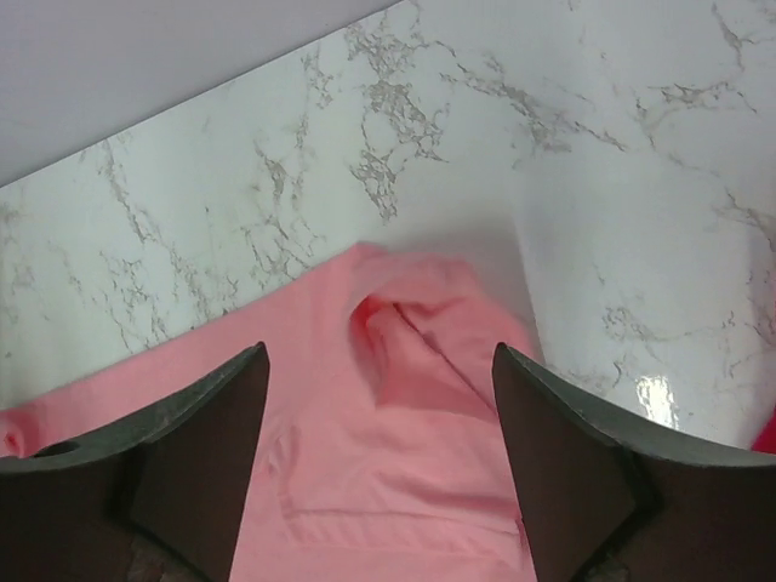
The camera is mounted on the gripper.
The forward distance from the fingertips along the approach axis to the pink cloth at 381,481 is 29 mm.
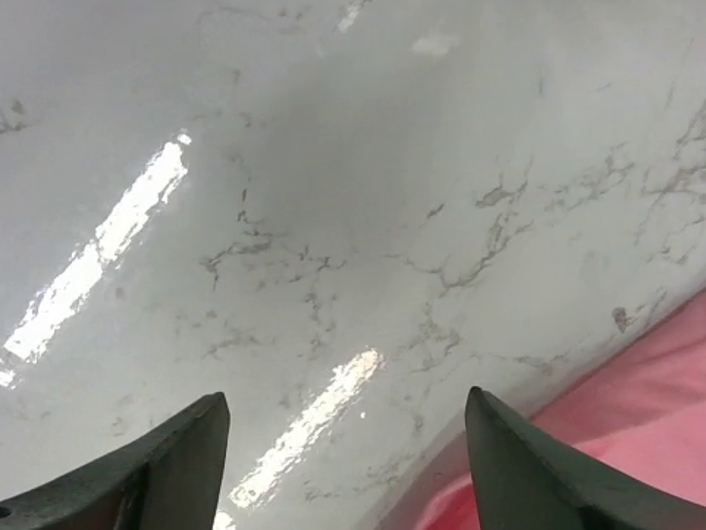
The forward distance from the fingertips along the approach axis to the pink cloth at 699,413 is 45 mm.
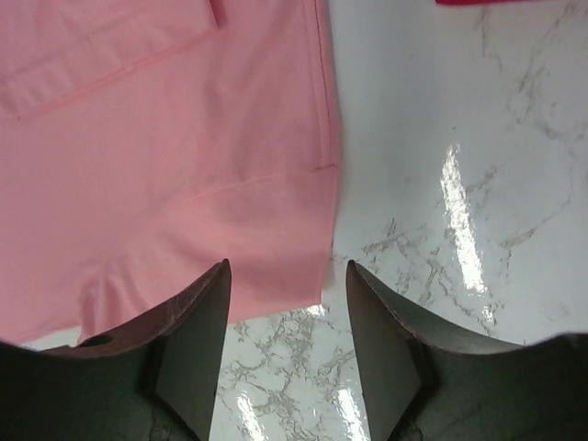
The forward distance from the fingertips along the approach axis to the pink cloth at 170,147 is 92 mm.
